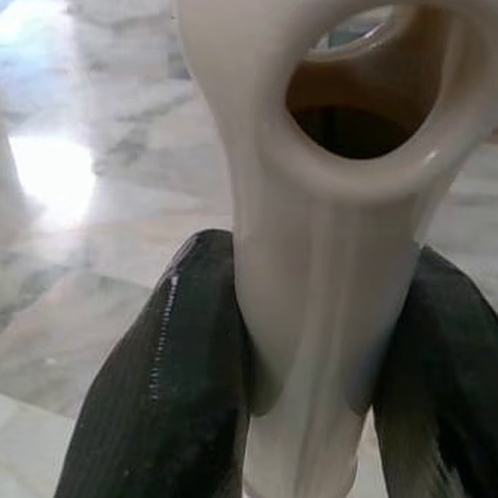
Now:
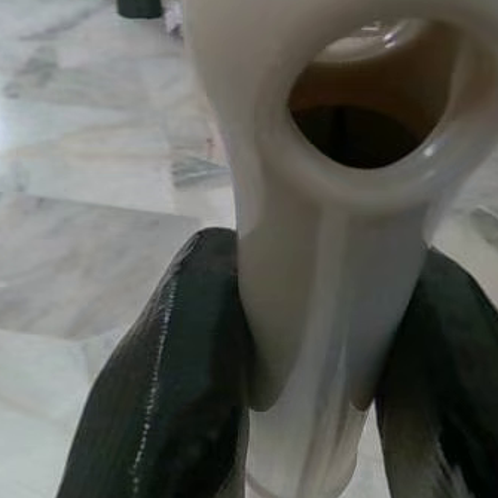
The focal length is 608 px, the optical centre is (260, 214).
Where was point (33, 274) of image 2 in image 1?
[82, 354]
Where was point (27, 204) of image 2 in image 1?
[90, 281]
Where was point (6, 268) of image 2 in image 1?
[58, 344]
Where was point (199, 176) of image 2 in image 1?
hidden
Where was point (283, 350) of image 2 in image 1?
on the gripper
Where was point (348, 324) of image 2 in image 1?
on the gripper
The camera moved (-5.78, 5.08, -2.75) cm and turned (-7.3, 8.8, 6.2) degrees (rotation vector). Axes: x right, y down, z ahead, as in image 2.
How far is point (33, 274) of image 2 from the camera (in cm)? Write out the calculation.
In image 1: (82, 354)
Lens distortion: small
Without the rotation = (82, 354) rotated by (7.3, -8.8, -6.2) degrees = (-6, 304)
Shift in x = -6 - 33 = -39 px
Pixels from centre = -6 - 260 = -266 px
Depth = (focal length * move right - pixels from centre * move ahead) / shift = (608 * (-5.78) - (-266) * (-2.75)) / (-39) = (-3514.24 - 731.5) / (-39) = -4245.74 / (-39) = 108.9 cm
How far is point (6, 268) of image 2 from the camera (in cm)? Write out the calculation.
In image 1: (58, 344)
Lens distortion: small
Without the rotation = (58, 344) rotated by (7.3, -8.8, -6.2) degrees = (-34, 297)
Shift in x = -34 - 6 = -40 px
Pixels from centre = -34 - 260 = -294 px
Depth = (focal length * move right - pixels from centre * move ahead) / shift = (608 * (-5.78) - (-294) * (-2.75)) / (-40) = (-3514.24 - 808.5) / (-40) = -4322.74 / (-40) = 108.1 cm
